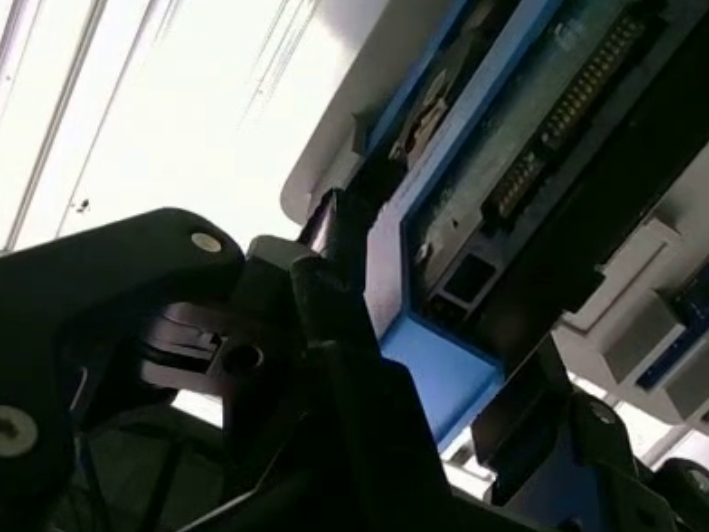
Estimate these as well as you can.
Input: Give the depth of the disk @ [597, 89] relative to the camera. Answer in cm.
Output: 11
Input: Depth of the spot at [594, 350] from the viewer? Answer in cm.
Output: 29
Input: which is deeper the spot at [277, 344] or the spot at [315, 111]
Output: spot at [315, 111]
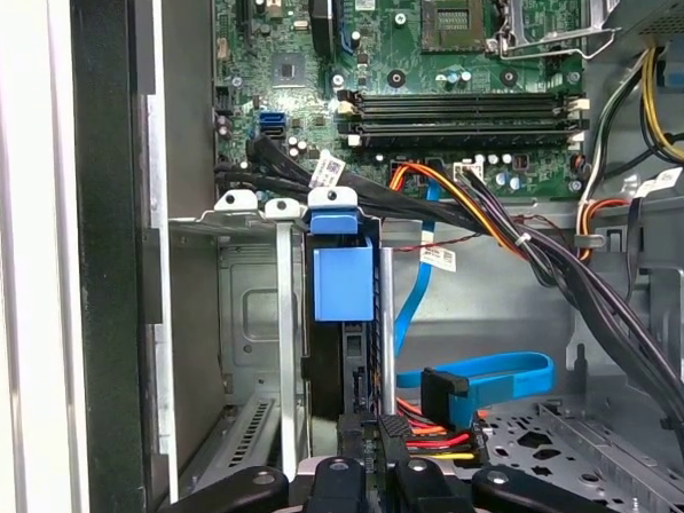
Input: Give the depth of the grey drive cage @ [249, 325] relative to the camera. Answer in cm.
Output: 31
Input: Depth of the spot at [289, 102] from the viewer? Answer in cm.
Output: 30
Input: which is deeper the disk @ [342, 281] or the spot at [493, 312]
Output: spot at [493, 312]
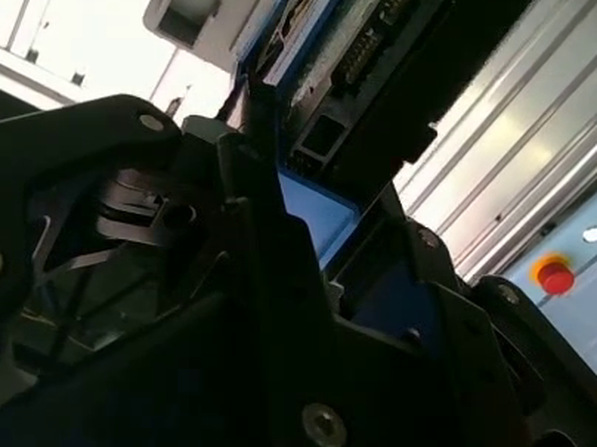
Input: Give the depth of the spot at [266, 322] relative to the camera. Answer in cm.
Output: 8
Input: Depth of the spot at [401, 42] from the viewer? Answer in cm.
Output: 12
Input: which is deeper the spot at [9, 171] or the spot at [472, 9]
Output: spot at [472, 9]
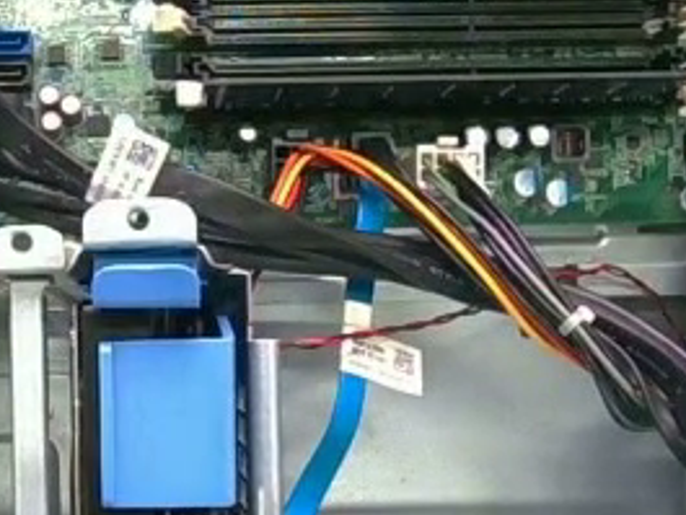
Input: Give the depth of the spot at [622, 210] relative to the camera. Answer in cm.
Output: 32
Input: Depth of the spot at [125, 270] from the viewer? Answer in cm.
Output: 15
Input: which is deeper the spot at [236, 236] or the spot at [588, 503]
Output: spot at [588, 503]
